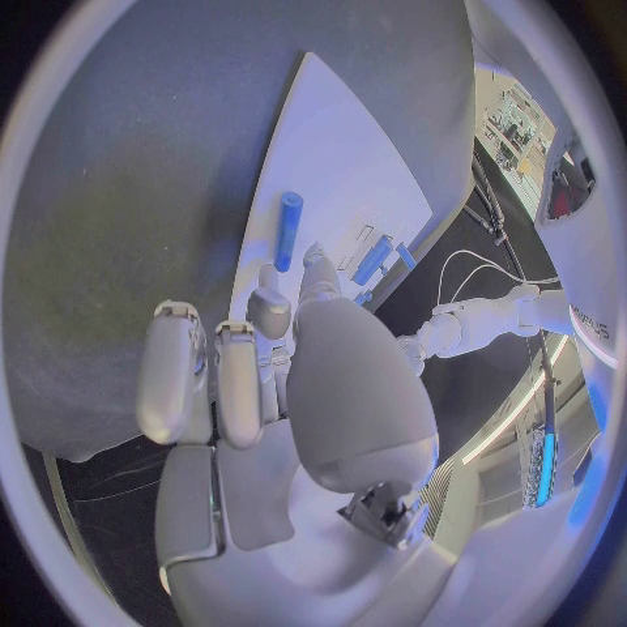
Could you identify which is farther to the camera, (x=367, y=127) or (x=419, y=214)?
(x=419, y=214)

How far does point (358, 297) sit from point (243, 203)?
299mm

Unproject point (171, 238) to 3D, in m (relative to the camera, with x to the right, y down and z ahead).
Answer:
(-0.077, -0.034, 0.081)

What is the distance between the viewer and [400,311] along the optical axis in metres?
0.818

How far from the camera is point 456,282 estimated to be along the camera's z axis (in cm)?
61.7

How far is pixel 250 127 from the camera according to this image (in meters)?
0.066

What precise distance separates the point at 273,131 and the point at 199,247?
71mm

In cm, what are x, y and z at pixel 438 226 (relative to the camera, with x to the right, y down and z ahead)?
(41.1, -21.8, 44.2)

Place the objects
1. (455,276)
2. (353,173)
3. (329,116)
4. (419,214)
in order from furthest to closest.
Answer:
(455,276) > (419,214) > (353,173) > (329,116)

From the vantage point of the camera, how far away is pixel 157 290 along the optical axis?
96 millimetres

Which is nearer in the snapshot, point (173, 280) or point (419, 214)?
point (173, 280)

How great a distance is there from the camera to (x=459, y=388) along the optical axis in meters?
0.782

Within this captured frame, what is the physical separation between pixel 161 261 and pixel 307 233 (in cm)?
11.1

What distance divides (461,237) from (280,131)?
0.854 meters

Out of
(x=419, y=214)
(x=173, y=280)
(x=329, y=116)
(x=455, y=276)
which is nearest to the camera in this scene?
(x=329, y=116)

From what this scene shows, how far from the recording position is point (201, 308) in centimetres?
13.7

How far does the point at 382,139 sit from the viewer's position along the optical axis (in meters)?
0.108

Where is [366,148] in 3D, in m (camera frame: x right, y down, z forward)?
(0.045, -0.101, 0.109)

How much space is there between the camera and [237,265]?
130 millimetres

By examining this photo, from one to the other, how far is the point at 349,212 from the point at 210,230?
12.1 centimetres

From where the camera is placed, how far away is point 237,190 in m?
0.088

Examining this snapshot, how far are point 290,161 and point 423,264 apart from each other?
0.828 metres

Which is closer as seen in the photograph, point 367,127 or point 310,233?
point 367,127
